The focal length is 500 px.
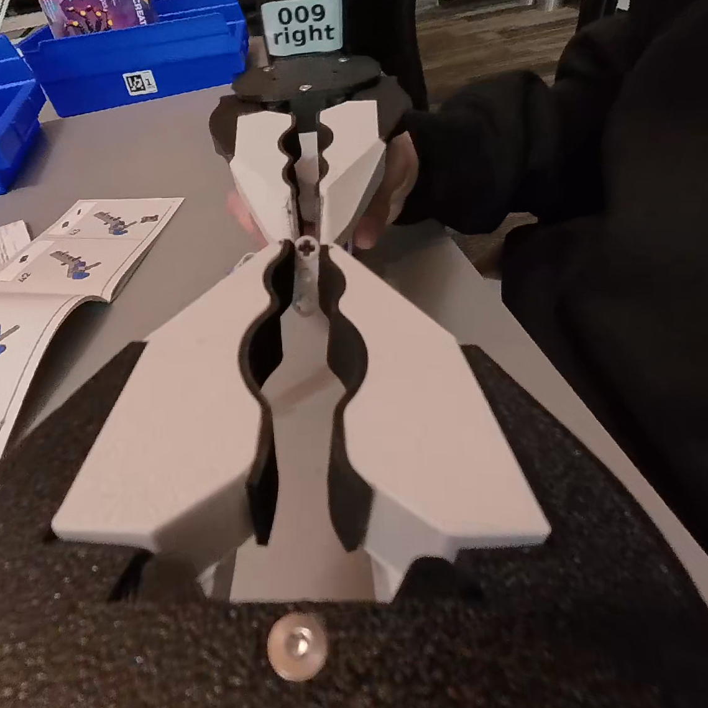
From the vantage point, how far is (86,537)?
0.063 meters

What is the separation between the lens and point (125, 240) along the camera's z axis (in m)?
0.362

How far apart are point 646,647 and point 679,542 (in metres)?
0.167

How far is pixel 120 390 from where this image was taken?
0.083 metres

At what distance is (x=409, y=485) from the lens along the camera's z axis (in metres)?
0.074

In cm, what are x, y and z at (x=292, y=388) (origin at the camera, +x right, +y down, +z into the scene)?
(-3.4, 1.6, 25.9)

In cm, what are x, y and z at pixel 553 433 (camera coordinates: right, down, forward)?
(3.0, 1.2, 8.4)

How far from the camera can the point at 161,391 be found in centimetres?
8.4

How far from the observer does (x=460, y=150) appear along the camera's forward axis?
1.047 feet

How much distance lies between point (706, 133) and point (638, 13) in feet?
0.442

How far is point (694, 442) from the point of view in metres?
0.208

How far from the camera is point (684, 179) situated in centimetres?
22.1

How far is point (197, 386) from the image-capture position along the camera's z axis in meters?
0.085

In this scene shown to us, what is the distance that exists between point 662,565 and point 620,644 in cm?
1.3

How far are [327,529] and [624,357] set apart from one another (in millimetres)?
149

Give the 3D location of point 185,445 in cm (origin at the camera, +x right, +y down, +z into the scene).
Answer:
(-2.6, 1.4, 7.5)
